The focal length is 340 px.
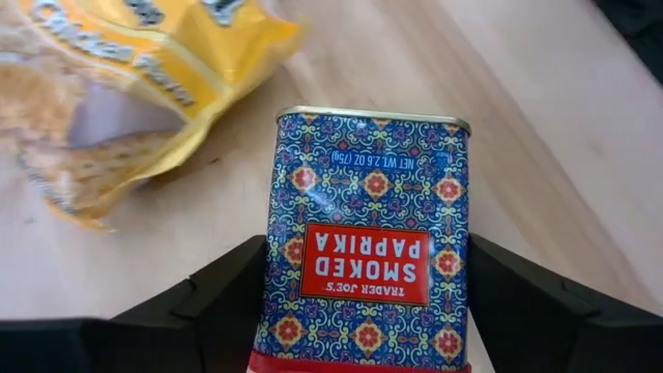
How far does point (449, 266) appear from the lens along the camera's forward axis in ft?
0.305

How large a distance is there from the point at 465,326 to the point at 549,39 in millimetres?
148

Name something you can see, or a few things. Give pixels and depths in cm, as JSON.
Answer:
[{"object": "smoked paprika tin", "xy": [369, 233], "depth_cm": 9.4}]

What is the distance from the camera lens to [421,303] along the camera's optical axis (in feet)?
0.298

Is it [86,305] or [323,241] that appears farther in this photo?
[86,305]

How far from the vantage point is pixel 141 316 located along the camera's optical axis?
0.189ft

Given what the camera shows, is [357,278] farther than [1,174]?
No

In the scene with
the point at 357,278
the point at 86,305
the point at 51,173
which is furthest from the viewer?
the point at 86,305

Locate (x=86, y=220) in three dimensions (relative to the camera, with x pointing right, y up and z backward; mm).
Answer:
(-91, -11, -121)

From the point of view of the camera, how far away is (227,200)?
0.486 ft

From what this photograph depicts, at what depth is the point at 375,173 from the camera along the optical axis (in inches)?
3.81

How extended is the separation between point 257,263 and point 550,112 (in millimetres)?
148

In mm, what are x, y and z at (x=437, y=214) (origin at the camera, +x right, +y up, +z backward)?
(29, -7, -95)

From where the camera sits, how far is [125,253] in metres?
0.144

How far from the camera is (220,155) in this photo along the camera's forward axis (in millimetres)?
152

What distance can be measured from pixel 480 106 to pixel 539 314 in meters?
0.112

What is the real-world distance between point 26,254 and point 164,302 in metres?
0.130

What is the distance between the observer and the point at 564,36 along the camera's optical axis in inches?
6.37
